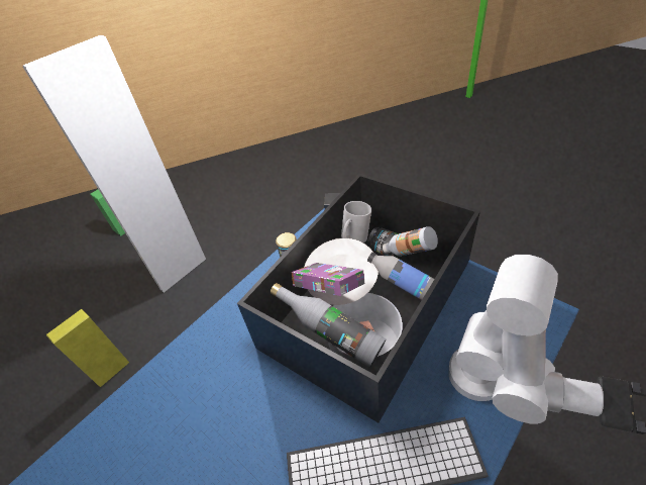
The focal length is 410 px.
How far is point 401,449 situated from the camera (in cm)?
95.3

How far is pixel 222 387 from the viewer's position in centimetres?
112.1

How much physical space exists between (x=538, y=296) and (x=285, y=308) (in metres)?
0.708

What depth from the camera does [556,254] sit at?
96.21 inches

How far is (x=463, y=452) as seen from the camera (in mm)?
935

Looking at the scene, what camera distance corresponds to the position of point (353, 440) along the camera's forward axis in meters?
0.980

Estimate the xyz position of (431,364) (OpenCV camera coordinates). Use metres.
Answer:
(0.290, 0.325, 1.107)

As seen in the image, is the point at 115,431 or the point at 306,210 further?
the point at 306,210

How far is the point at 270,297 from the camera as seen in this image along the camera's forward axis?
3.740 feet

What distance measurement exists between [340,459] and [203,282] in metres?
1.811

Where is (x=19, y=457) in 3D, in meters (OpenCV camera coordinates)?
(-1.412, 0.998, 1.929)

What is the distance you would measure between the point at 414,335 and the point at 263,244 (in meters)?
1.860

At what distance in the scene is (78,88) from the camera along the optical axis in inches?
67.59

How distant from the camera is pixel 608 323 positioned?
2.100m

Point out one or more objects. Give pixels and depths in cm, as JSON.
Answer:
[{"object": "keyboard", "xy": [393, 458], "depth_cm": 94.1}, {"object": "bottle", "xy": [412, 241], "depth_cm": 119.3}, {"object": "mug", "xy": [356, 223], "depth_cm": 121.7}]

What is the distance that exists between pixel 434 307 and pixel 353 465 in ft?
1.424

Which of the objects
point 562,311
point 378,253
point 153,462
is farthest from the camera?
point 378,253

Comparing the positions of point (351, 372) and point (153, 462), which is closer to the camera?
point (351, 372)
